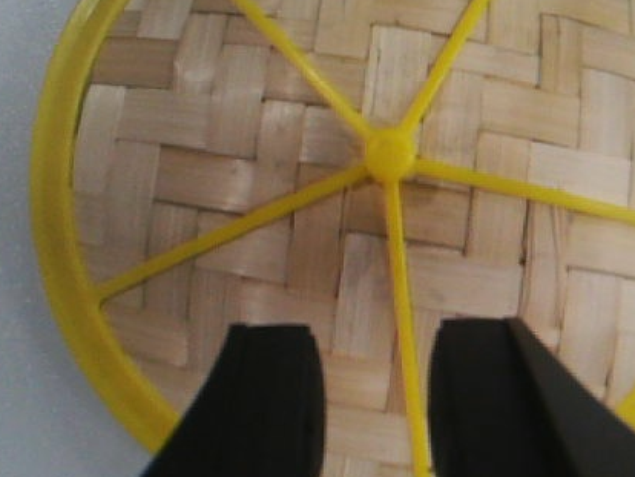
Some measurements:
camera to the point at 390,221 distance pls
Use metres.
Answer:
Depth: 0.210 meters.
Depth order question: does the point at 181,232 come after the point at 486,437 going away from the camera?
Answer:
Yes
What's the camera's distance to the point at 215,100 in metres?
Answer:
That's 0.222 meters.
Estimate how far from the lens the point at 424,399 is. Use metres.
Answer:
0.217 meters or so.
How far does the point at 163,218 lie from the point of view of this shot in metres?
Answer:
Its depth is about 0.225 meters.
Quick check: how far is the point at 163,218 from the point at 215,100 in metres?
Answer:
Straight line: 0.038 meters.
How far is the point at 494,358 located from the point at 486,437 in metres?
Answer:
About 0.017 meters, straight-line.
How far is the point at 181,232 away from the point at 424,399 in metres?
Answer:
The distance is about 0.084 meters.
